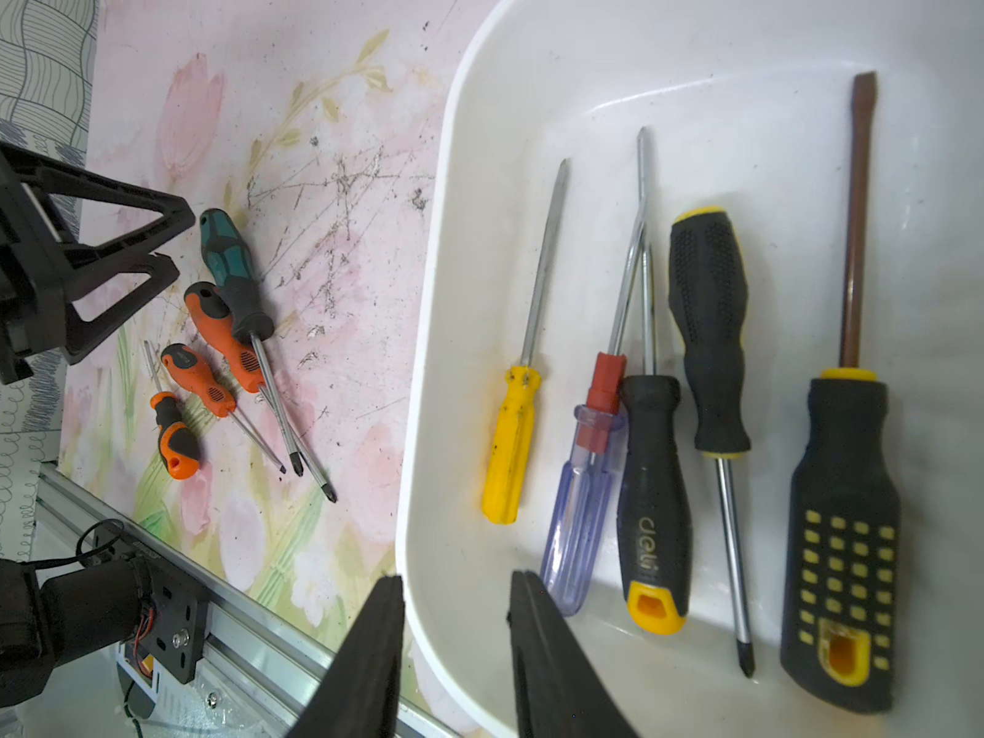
[request] Across the image, toward the yellow-handled screwdriver at [516, 413], which way does the stubby orange screwdriver at [189, 370] need to go? Left or right?
[reply] right
[request] Relative to where the stubby orange screwdriver at [189, 370] is, is the yellow-handled screwdriver at [516, 413] farther from the lens or closer to it?
[reply] closer
